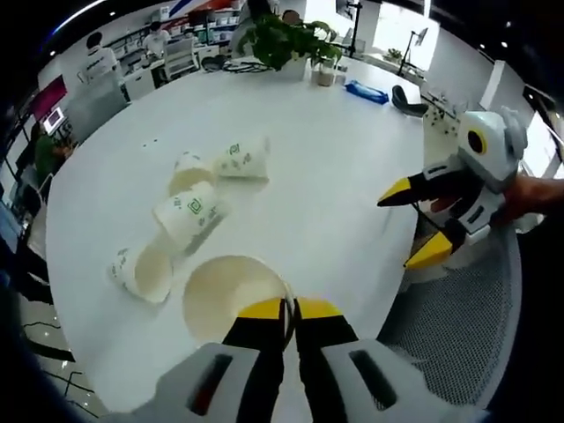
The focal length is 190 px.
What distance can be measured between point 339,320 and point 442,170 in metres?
0.206

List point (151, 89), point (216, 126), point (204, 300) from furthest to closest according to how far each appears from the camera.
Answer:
point (151, 89)
point (216, 126)
point (204, 300)

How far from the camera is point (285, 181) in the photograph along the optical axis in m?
0.311

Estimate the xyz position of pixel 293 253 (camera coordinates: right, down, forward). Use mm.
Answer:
(9, 54, 244)

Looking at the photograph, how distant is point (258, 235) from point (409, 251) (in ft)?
0.786

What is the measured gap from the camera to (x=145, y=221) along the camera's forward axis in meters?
0.252

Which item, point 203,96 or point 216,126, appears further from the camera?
point 203,96

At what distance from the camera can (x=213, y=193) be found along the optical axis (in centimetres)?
23.3

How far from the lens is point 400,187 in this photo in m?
0.192

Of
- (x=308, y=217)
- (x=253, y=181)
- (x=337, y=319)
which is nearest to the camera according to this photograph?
(x=337, y=319)

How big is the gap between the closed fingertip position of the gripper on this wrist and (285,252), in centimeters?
12.0

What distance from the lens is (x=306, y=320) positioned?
0.077 metres

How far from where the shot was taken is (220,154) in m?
0.267

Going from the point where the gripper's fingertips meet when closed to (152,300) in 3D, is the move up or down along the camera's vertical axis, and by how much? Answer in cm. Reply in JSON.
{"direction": "down", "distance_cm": 5.7}

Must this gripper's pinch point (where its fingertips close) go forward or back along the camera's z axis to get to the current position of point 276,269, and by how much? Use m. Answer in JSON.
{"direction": "forward", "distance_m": 0.107}

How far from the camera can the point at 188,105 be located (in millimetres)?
483

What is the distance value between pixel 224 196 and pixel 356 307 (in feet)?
0.835

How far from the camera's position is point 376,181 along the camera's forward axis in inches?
12.95

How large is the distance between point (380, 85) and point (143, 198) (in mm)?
1146

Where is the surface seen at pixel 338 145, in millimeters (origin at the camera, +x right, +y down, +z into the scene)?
(114, -145, 378)

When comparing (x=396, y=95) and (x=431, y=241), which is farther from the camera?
(x=396, y=95)

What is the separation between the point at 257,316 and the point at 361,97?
30.15 inches

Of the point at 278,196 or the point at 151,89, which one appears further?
the point at 151,89

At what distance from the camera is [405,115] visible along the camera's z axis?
55.7 centimetres

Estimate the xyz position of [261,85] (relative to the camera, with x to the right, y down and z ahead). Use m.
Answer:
(-0.095, -0.476, 0.578)

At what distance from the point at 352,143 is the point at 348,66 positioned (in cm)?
108.6

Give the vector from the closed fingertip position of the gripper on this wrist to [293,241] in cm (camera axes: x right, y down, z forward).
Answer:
(1.1, -1.0, 12.9)
